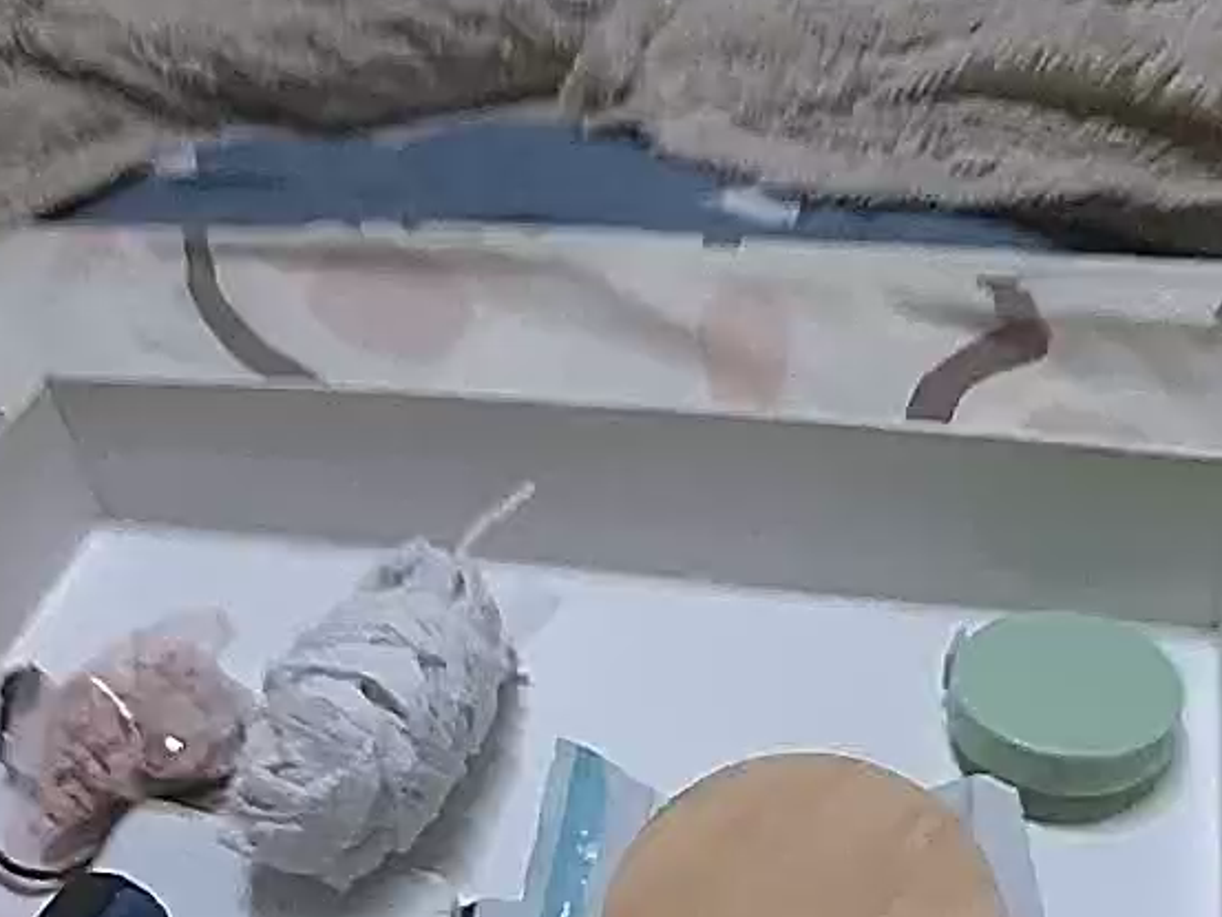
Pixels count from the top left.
If an object at the centre and the green disc located at (x=1064, y=717) were listed from right to left, would the green disc located at (x=1064, y=717) be listed after or before the centre object? Answer in JSON.

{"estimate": "before"}

If air were blown at the green disc located at (x=1064, y=717) from the outside inward toward the photo's middle, which way would the green disc located at (x=1064, y=717) be pushed, left or right? Answer in JSON.

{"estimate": "left"}

